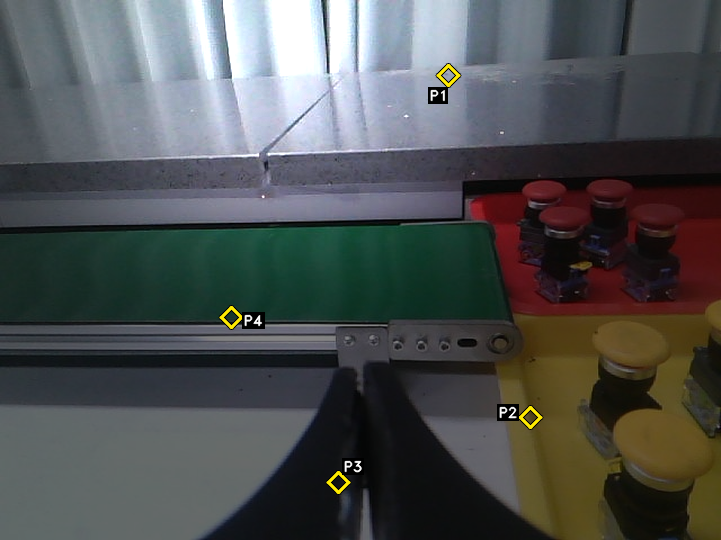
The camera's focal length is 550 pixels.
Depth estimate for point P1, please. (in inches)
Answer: About 39.7 inches
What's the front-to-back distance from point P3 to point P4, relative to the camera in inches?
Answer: About 11.4 inches
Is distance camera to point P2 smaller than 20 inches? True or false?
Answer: True
